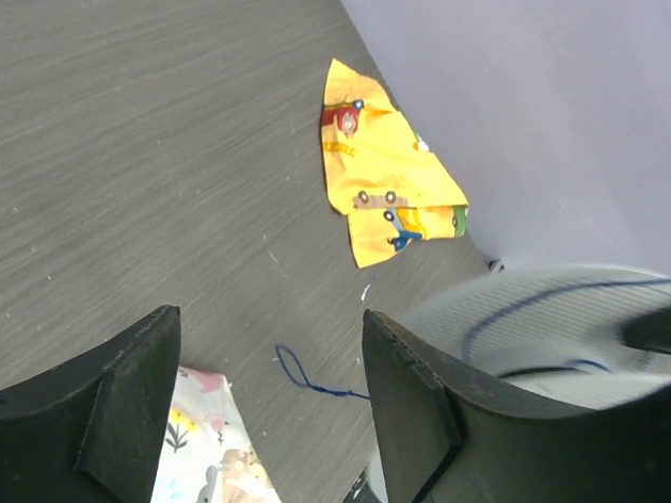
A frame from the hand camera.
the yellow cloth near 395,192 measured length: 28.3 cm
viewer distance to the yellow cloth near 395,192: 65.5 cm
